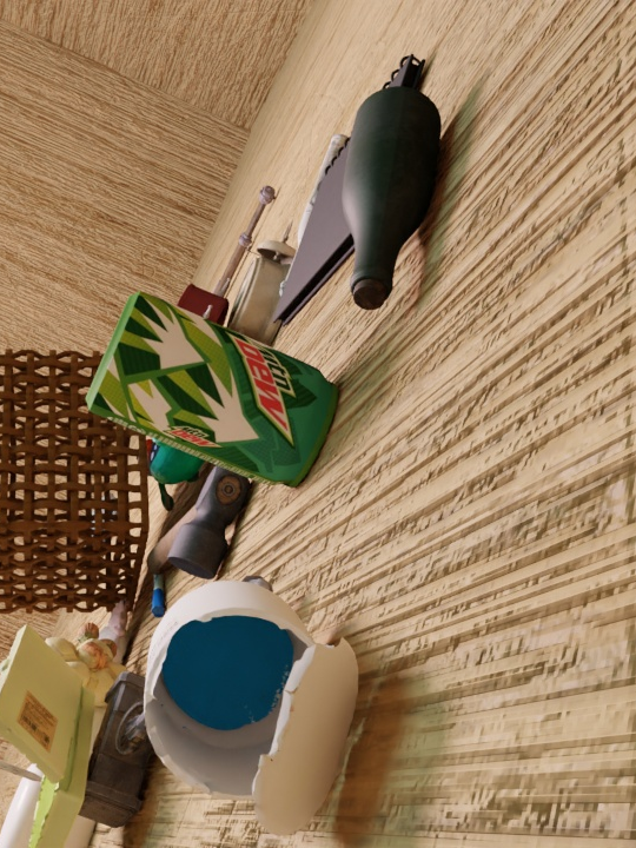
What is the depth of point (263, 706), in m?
0.387
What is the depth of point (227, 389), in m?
0.646
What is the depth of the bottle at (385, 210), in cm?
63.5
